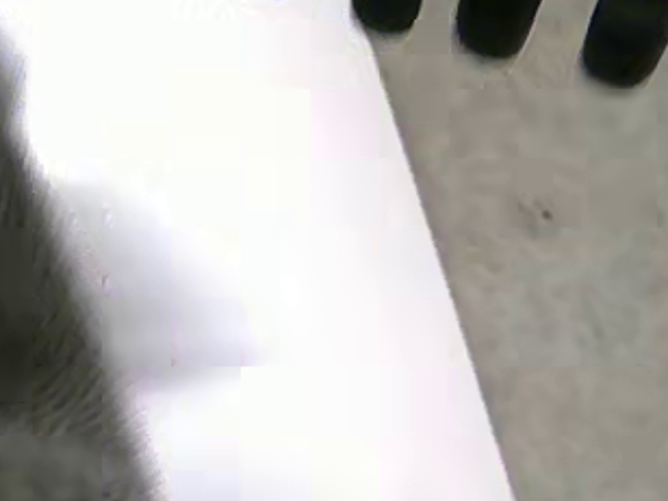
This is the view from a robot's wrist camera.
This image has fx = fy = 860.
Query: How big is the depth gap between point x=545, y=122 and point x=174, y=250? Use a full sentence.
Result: Along the optical axis, point x=545, y=122 lies beyond point x=174, y=250 by 26.8 centimetres.
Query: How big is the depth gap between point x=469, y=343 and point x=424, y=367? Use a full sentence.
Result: Along the optical axis, point x=469, y=343 lies beyond point x=424, y=367 by 8.9 centimetres.
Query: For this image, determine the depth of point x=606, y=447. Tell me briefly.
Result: Point x=606, y=447 is at a depth of 56.5 centimetres.
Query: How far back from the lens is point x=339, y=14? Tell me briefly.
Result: The distance between the lens and point x=339, y=14 is 60.8 centimetres.
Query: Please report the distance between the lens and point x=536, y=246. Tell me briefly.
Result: Point x=536, y=246 has a depth from the camera of 59.1 centimetres.
